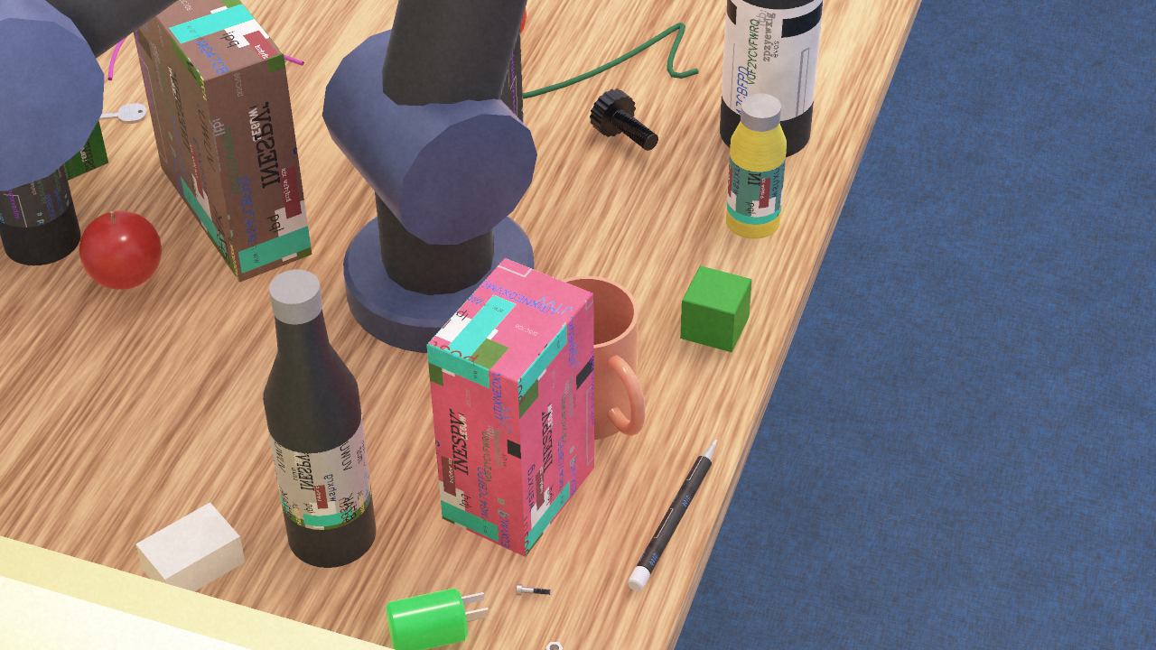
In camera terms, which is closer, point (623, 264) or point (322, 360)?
point (322, 360)

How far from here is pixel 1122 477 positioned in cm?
244.8

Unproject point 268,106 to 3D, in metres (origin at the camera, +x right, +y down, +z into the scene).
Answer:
(-0.224, -0.159, 1.407)

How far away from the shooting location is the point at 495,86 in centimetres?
133.6

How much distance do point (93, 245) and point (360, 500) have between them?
33.8cm

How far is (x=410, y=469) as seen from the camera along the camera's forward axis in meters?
1.36

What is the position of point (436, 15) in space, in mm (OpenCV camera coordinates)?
(-94, -205, 1289)

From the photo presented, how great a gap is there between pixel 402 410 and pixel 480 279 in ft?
0.39

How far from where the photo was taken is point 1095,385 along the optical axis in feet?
8.41

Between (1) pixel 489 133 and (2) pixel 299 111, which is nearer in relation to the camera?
(1) pixel 489 133

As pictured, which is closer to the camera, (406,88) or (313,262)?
(406,88)

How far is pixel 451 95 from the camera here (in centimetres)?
131.9

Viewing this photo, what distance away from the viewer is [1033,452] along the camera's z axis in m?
2.48

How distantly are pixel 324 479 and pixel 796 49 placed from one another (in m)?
0.54

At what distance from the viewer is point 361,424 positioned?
1242mm

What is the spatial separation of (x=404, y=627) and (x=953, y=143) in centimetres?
188.1

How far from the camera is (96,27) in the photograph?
3.531ft

